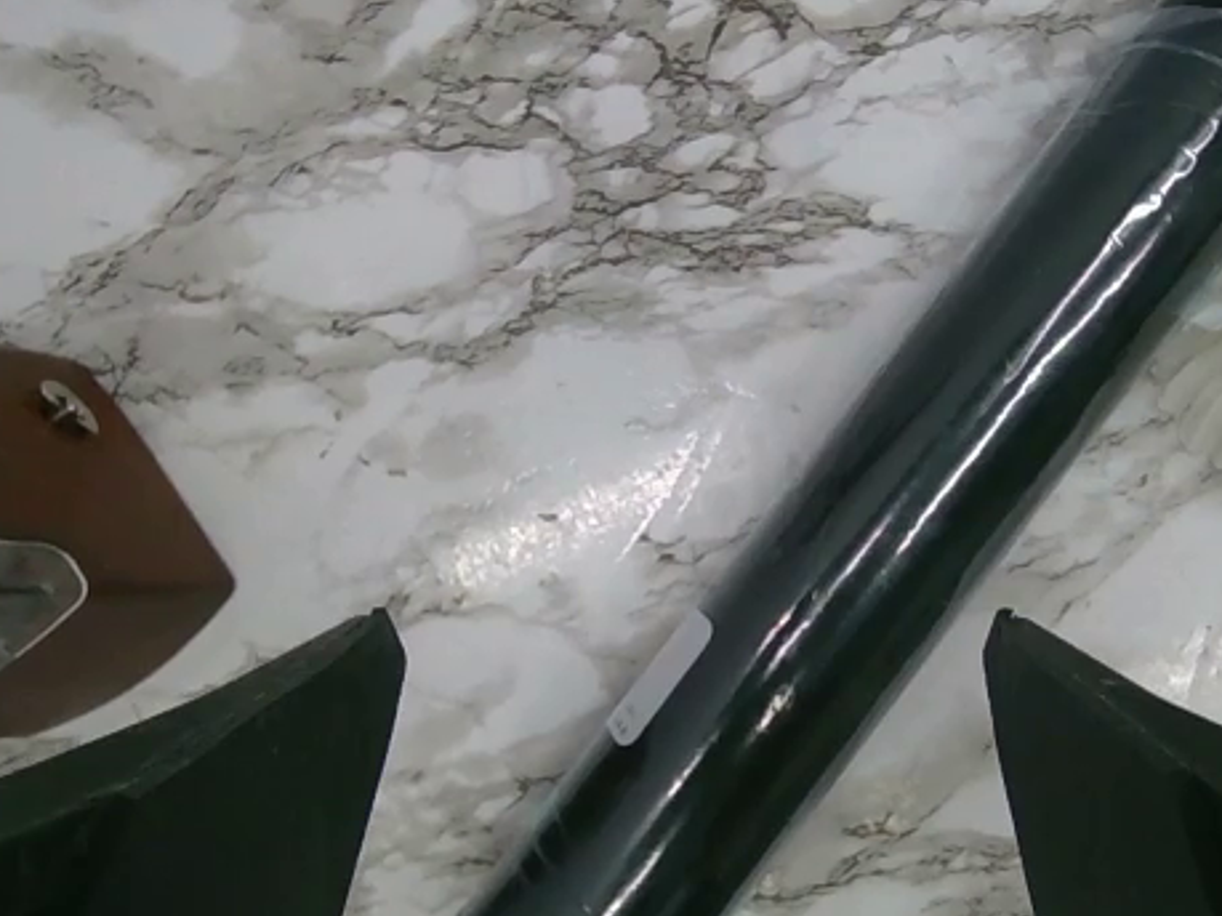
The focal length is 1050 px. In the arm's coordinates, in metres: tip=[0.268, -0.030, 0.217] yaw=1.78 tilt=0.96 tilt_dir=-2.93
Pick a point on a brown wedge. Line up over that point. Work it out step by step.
Brown wedge: pixel (35, 528)
Where the gripper would land: (718, 623)
Gap right in the image ~ -0.187 m
Gap up in the image ~ 0.026 m
Image right, in the arm's axes = (cos(yaw), sin(yaw)) = (cos(1.78), sin(1.78)) = (-0.208, 0.978)
Image up, in the arm's axes = (-sin(yaw), cos(yaw)) = (-0.978, -0.208)
Move = gap right * image right + gap up * image up = -0.187 * (-0.208, 0.978) + 0.026 * (-0.978, -0.208) = (0.013, -0.188) m
New position = tip + move = (0.268, -0.030) + (0.013, -0.188) = (0.281, -0.218) m
Length of the move = sqrt(0.013**2 + (-0.188)**2) = 0.188 m
Lined up already (within 0.02 m)? 0.188 >= 0.02, so no
